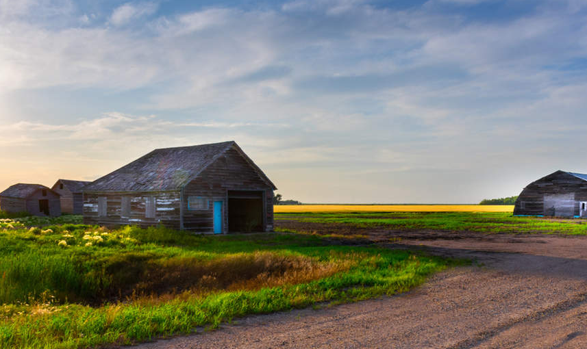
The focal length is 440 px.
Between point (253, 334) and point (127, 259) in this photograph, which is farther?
point (127, 259)

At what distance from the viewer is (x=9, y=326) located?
7657 mm

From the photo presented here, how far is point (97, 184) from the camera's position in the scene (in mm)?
34779

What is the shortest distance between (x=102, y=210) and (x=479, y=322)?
31204mm

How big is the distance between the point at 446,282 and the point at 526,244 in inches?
568

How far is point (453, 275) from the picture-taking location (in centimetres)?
1355

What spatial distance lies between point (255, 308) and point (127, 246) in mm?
13020

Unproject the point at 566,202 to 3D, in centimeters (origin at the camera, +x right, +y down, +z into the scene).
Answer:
(3559, 372, 5731)

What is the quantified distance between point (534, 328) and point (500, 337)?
1.06 metres

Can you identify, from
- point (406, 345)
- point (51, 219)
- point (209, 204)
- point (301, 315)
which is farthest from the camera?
point (51, 219)

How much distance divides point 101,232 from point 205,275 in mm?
13384

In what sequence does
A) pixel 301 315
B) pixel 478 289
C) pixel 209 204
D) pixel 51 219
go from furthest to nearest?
1. pixel 51 219
2. pixel 209 204
3. pixel 478 289
4. pixel 301 315

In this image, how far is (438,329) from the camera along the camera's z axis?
25.2 ft

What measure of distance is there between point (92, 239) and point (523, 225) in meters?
38.1

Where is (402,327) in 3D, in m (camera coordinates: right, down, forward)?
(1.94, 2.72, 7.83)

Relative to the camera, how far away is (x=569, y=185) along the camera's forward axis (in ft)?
187

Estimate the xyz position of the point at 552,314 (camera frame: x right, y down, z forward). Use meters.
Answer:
(5.19, 2.81, 8.78)

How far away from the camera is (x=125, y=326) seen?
7.70 m

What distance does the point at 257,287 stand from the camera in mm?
11720

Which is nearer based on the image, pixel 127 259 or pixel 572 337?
pixel 572 337

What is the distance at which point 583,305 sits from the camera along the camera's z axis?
31.4 ft

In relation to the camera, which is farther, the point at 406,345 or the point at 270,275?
the point at 270,275

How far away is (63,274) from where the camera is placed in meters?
14.6
